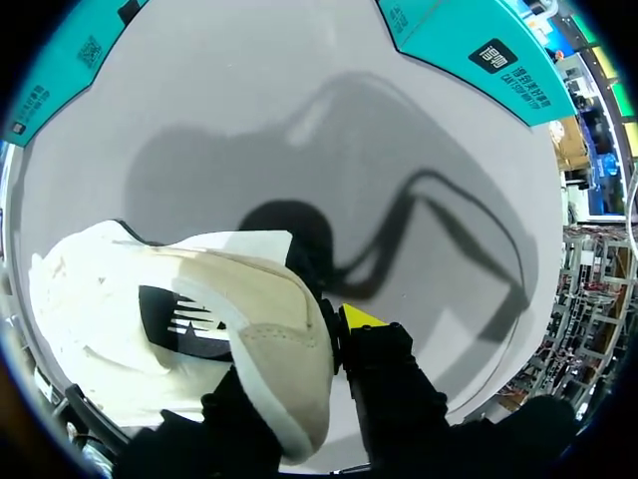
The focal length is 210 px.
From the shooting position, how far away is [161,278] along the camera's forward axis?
67 millimetres

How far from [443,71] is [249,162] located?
10.32 inches

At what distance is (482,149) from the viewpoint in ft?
0.639

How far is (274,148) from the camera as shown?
0.484 feet

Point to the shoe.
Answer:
[198, 309]

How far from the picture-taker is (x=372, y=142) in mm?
163

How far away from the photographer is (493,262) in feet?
0.666

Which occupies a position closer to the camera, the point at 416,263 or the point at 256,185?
the point at 256,185

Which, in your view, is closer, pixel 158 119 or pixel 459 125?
pixel 158 119

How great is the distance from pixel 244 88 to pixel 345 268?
0.172 metres

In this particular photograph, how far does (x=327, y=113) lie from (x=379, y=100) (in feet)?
0.179

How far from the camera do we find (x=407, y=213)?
172 mm

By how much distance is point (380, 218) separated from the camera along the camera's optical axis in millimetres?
166

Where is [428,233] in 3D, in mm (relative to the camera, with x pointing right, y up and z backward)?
(96, -3, -177)

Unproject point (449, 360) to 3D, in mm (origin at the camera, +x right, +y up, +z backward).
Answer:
(159, -167, -194)

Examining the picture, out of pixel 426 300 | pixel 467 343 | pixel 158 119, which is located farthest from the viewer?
pixel 467 343

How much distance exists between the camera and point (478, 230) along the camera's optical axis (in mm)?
193

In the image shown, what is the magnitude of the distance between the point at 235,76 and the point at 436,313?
297mm
